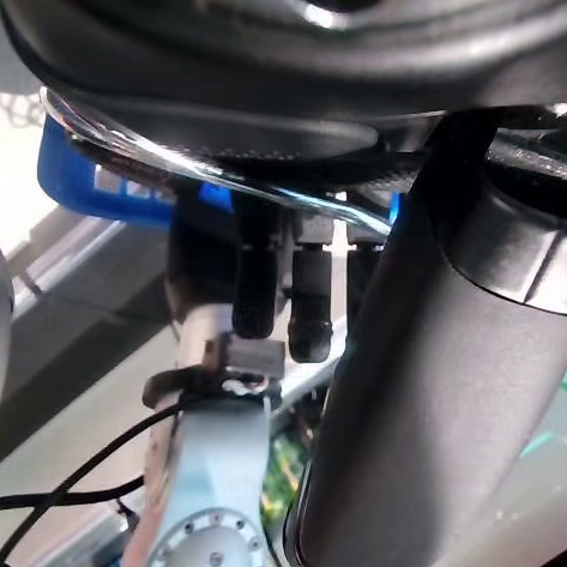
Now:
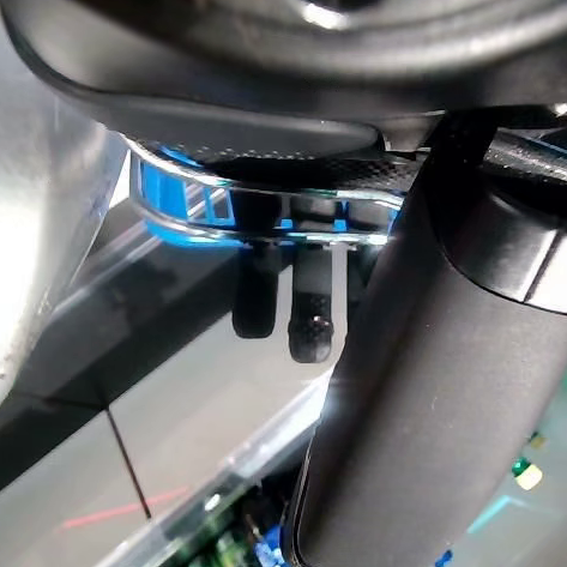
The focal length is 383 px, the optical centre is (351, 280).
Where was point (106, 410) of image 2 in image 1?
[170, 322]
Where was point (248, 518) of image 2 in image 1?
[302, 421]
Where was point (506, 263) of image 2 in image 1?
moved
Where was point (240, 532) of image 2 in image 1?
[294, 435]
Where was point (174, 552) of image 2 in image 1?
hidden
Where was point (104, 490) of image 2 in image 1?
hidden
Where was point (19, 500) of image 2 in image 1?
[103, 395]
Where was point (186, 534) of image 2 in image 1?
hidden
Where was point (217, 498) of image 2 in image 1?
hidden
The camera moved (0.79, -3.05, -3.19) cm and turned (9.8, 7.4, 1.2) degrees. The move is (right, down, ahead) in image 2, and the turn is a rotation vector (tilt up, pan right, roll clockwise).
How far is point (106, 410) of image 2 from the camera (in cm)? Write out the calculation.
In image 1: (170, 322)
Lens distortion: small
With the camera's turn undone = (170, 322) rotated by (-9.8, -7.4, -1.2) degrees = (99, 401)
Shift in y = 401 - 410 = -9 px, too small to triangulate
Depth: about 85.8 cm
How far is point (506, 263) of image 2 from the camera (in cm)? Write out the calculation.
In image 1: it moved, so can't triangulate
Depth: about 7.2 cm
